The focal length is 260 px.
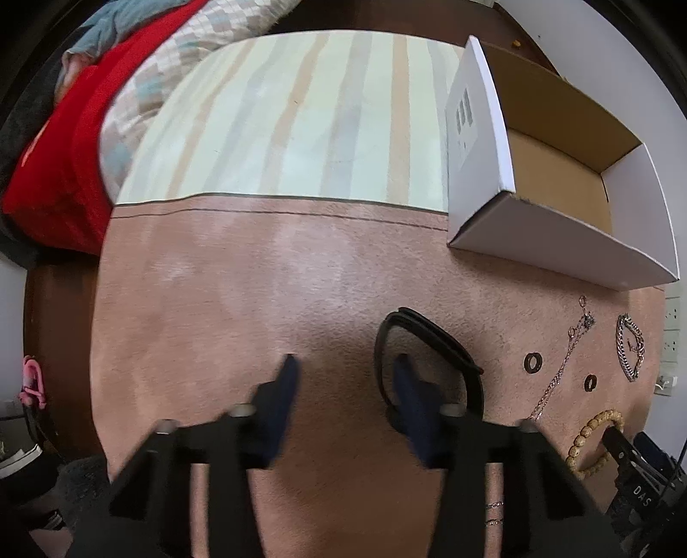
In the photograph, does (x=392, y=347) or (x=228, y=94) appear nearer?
(x=392, y=347)

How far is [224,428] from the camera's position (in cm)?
6.7

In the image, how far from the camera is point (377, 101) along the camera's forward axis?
0.154m

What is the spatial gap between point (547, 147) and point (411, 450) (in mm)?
247

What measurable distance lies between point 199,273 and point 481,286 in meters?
0.167

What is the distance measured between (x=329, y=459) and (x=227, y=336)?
0.091 m

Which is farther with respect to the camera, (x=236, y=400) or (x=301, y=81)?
(x=301, y=81)

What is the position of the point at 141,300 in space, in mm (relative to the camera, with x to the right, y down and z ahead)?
(-142, 6, 142)

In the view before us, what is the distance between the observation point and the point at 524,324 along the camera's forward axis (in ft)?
0.431

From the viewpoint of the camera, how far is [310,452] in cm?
12.8

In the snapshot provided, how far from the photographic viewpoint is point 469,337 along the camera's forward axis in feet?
0.435

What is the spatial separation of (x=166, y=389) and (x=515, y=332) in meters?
0.221

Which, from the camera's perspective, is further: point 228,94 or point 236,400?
point 228,94

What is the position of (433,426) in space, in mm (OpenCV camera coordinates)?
(28, 43, 73)

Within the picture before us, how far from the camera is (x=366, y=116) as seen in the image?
15.2 cm

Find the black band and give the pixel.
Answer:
[430,356]

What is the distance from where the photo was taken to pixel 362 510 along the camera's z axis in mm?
121

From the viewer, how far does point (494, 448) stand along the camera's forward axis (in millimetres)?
60
